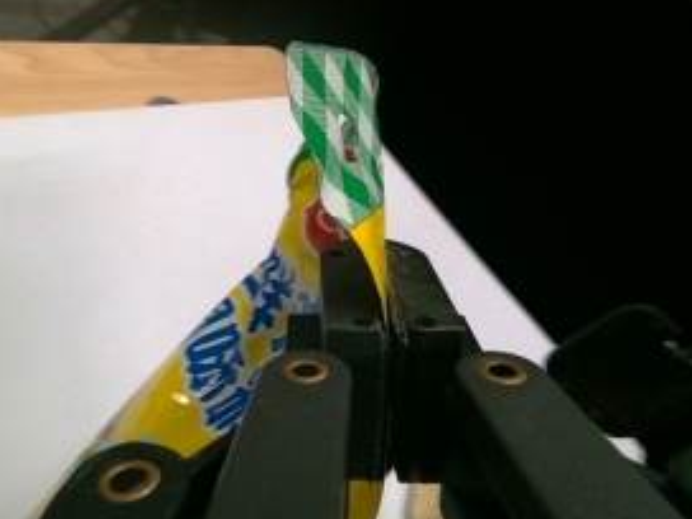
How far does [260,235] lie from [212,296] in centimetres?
7.8

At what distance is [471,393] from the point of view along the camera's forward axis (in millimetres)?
71

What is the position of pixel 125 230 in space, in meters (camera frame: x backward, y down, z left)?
(-0.312, -0.017, 0.127)

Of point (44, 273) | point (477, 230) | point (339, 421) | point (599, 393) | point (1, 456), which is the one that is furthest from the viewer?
point (477, 230)

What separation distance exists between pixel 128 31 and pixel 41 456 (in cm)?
162.5

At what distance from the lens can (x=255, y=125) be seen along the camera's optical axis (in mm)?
474

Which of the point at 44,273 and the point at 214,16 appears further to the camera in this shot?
the point at 214,16

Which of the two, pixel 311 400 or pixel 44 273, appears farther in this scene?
pixel 44 273

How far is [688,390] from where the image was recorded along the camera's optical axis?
313 mm

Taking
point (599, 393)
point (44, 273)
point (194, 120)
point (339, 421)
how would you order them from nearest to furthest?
1. point (339, 421)
2. point (44, 273)
3. point (599, 393)
4. point (194, 120)

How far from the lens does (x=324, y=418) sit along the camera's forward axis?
64 mm

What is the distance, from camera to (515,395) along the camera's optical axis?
0.07 meters

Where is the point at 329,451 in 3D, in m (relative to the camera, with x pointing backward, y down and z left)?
(-0.059, 0.021, 0.002)

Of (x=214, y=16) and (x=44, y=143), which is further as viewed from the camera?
(x=214, y=16)

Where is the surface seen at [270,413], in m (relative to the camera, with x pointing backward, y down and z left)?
(-0.065, 0.018, 0.009)

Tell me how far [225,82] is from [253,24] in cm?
92.2

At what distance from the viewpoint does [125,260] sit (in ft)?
0.98

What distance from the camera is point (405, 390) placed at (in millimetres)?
84

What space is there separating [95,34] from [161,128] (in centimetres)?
146.5

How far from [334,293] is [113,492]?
1.87 inches

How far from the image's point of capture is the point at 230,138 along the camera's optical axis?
437 millimetres

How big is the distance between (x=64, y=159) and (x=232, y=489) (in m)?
0.31

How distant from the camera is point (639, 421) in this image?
32.8 cm
